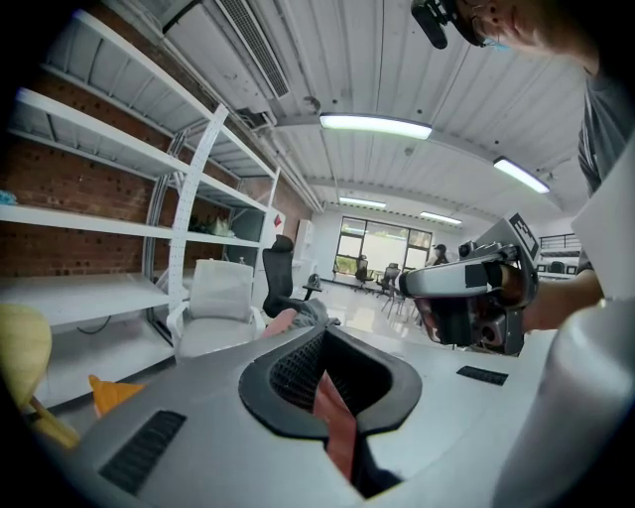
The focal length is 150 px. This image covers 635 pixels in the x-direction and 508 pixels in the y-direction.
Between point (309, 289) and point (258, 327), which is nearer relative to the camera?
point (258, 327)

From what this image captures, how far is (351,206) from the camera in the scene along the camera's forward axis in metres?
5.045

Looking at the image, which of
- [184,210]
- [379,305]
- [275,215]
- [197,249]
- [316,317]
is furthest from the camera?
[379,305]

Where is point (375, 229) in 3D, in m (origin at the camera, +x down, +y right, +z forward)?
(-0.823, 1.908, 4.929)

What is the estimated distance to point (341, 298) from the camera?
12.385ft

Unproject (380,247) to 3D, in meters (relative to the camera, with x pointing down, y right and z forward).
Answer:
(-0.208, 2.063, 4.891)

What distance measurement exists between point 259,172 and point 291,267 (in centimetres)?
124.4

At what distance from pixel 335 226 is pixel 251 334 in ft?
14.951

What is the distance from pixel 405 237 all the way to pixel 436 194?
6.657 feet

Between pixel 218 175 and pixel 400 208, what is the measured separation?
4.750 meters

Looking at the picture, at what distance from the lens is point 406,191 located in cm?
315.9

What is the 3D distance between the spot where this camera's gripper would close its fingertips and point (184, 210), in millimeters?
1143

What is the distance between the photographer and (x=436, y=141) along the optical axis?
129.3 centimetres

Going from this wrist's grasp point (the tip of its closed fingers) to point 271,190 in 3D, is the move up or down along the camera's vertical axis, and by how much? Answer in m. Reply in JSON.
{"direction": "up", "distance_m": 0.817}

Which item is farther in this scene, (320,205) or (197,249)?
(320,205)

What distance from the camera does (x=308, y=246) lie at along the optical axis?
4.890 m

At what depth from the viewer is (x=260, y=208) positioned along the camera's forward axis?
1575 mm

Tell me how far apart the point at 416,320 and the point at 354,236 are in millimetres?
3189

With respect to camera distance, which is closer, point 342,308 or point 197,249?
point 197,249

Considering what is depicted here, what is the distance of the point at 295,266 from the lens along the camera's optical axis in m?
3.638

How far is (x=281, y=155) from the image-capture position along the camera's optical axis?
2.202 metres

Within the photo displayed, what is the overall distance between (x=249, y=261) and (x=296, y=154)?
2.362 m

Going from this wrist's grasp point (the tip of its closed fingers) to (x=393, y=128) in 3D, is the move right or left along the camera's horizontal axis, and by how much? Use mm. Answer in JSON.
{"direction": "right", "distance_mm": 768}

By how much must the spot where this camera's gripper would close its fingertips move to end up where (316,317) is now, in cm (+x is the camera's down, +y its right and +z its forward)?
(12.6, -1.9, 28.8)

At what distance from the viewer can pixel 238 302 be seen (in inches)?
42.85

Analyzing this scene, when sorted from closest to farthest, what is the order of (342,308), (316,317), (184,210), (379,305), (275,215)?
(316,317) < (184,210) < (275,215) < (342,308) < (379,305)

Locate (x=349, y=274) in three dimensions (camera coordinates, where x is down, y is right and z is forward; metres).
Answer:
(0.707, 1.019, 5.023)
